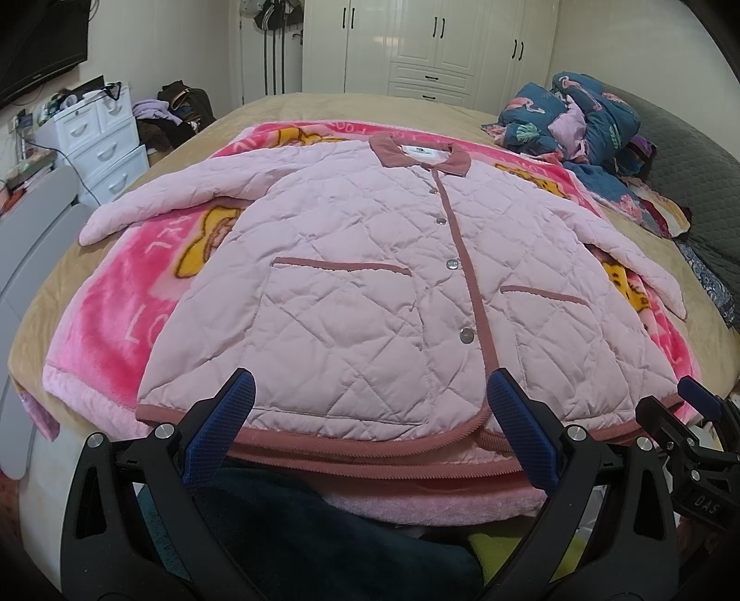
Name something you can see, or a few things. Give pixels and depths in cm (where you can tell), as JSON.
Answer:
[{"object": "quilted pink jacket", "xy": [371, 259], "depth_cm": 31.2}, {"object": "tan bed", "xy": [295, 105], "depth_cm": 110.5}, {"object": "pink fleece blanket", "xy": [116, 295]}]

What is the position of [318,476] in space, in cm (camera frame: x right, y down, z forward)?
(-3.9, 14.1, 18.6)

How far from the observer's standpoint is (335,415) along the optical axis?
0.19 metres

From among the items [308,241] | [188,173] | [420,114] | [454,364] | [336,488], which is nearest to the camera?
[336,488]

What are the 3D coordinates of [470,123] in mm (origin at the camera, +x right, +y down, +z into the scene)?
(500, -848, 1164)

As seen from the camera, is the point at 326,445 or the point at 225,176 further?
the point at 225,176

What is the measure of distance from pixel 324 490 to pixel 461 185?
1.722 ft

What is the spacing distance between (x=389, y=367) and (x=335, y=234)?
18.8 cm

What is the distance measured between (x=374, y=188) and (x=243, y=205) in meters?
0.22

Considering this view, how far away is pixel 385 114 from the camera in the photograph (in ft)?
3.43

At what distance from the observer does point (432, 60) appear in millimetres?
1920

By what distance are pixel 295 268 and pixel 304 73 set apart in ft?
8.89

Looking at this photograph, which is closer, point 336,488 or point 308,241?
point 336,488

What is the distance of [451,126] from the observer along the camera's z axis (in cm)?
102.6

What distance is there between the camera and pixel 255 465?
0.568ft

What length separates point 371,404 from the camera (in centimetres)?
19.6

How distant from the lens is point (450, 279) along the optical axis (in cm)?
30.1

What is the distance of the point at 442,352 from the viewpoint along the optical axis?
0.24m
